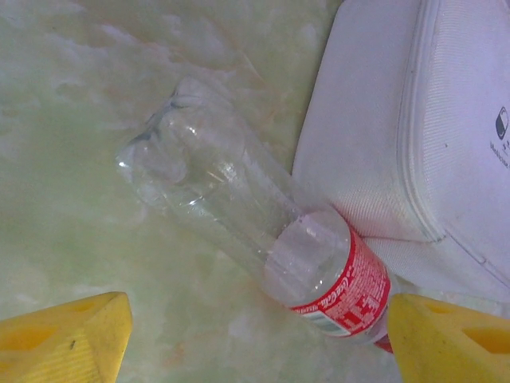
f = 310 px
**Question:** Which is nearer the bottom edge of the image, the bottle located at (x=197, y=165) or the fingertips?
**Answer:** the fingertips

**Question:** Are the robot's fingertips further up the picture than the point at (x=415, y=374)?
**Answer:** yes

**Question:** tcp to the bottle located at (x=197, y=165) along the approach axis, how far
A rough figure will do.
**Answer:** around 5 centimeters

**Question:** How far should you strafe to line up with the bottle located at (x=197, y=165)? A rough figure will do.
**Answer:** left 3 centimeters

